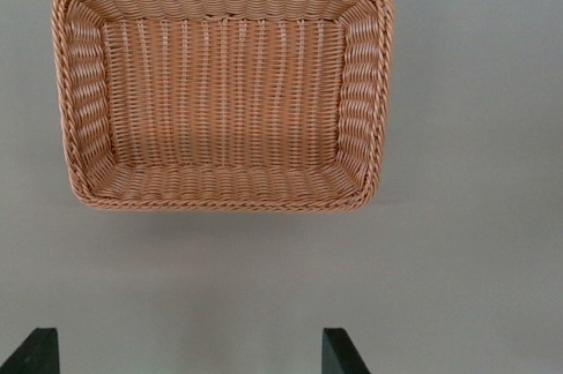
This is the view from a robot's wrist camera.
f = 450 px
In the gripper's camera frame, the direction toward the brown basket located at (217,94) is up.
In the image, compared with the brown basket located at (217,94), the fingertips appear lower.
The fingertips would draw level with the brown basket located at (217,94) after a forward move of 37cm.
